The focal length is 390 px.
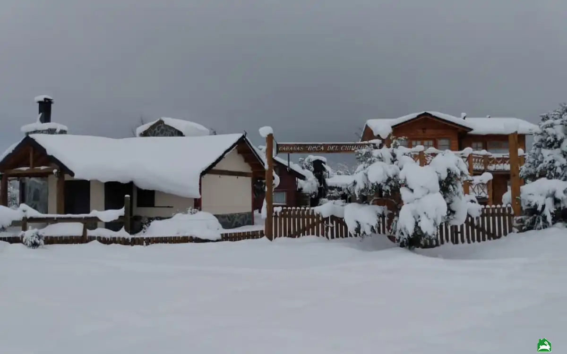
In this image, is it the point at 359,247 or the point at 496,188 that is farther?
the point at 496,188

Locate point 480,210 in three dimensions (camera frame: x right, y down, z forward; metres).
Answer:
(5.87, 1.01, 11.70)

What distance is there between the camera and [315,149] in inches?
520

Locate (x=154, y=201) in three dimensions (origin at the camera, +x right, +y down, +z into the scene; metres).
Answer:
(-5.61, 1.06, 17.05)

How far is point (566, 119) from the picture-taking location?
40.8 feet

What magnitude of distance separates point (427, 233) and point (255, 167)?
11.5m

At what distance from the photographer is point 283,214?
12.6 meters

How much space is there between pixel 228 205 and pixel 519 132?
2116 centimetres

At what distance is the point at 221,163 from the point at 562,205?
12.8 m

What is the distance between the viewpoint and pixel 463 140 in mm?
27234

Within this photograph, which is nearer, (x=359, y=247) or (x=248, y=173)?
(x=359, y=247)

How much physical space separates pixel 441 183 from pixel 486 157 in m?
13.7

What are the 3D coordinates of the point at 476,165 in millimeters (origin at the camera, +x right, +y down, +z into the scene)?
(10880, -653, 22141)

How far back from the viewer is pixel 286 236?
12555 millimetres

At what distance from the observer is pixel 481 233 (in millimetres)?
11992

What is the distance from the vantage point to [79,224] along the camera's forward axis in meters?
14.3

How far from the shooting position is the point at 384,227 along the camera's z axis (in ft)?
40.3

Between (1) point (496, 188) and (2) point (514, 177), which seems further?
(1) point (496, 188)

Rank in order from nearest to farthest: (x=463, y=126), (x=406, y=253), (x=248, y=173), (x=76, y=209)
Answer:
1. (x=406, y=253)
2. (x=76, y=209)
3. (x=248, y=173)
4. (x=463, y=126)

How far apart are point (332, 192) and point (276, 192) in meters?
5.29

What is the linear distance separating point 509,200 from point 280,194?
2071 cm

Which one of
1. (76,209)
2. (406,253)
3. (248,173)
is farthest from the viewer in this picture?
(248,173)

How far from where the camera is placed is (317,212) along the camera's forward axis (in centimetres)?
1233
